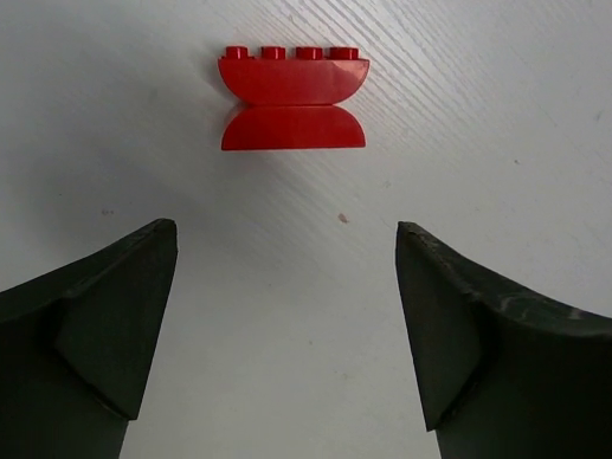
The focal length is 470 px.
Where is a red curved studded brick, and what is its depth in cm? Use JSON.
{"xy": [315, 79], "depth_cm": 19.5}
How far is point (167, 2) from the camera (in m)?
0.206
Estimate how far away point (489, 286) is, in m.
0.093
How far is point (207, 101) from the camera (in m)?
0.222
